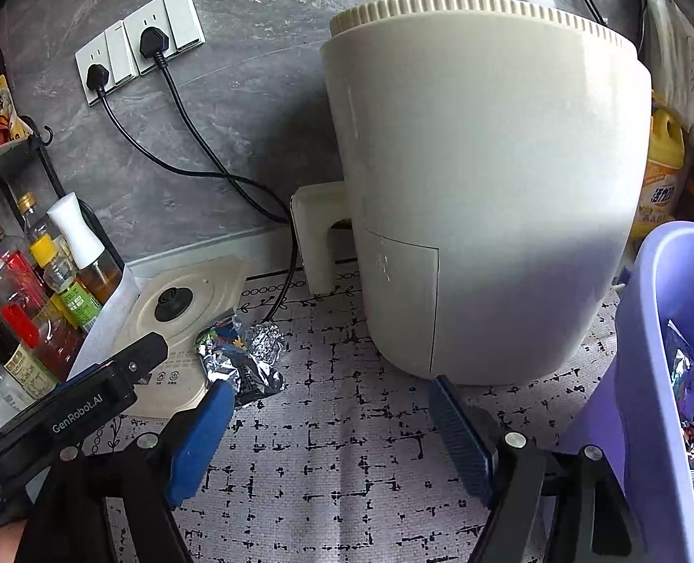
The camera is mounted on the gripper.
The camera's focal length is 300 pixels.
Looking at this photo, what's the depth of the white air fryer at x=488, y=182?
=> 115 millimeters
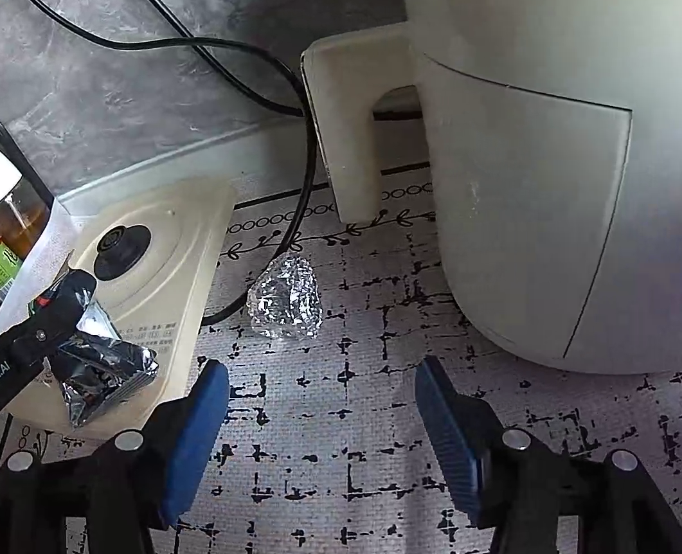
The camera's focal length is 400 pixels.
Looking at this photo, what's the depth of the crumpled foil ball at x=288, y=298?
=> 208 millimeters
